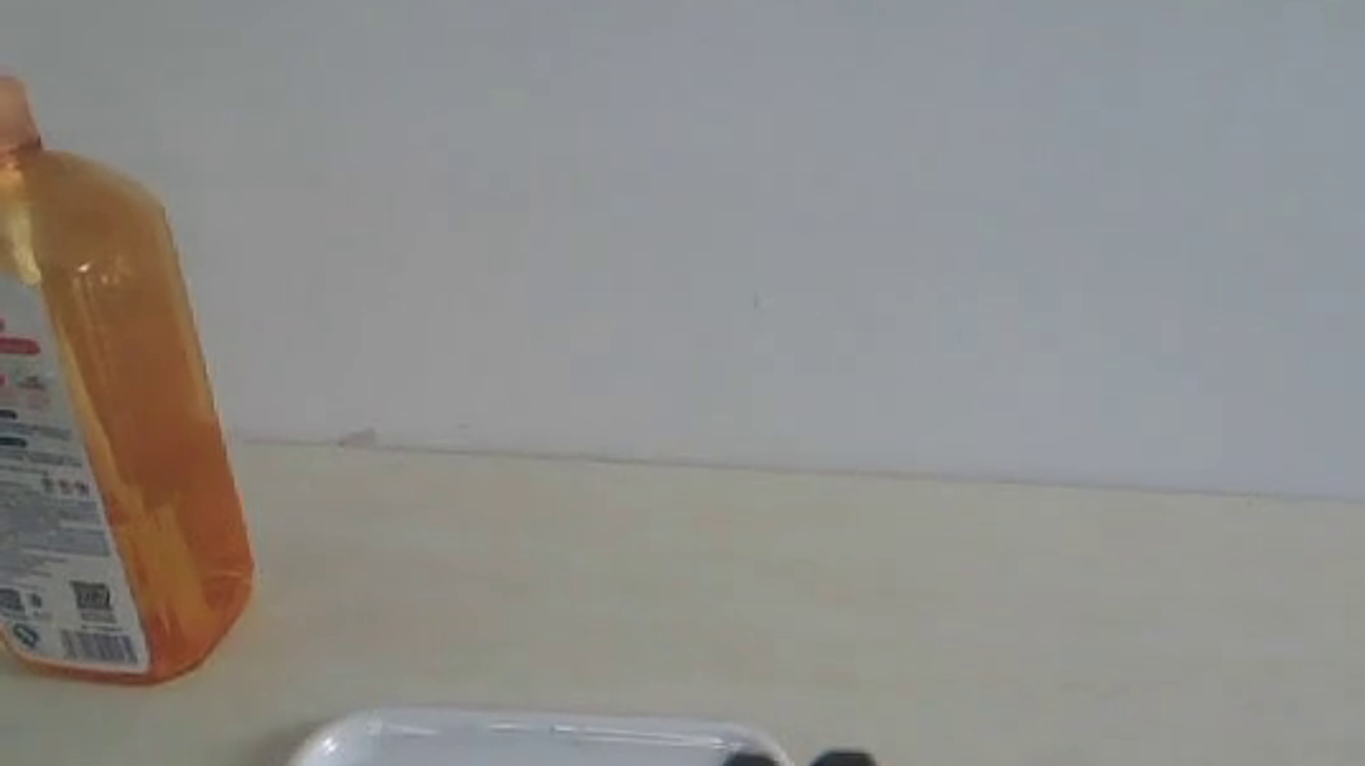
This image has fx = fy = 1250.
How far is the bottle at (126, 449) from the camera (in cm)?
50.6
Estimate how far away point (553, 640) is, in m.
0.564
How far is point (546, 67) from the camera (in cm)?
56.3
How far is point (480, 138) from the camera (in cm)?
58.4
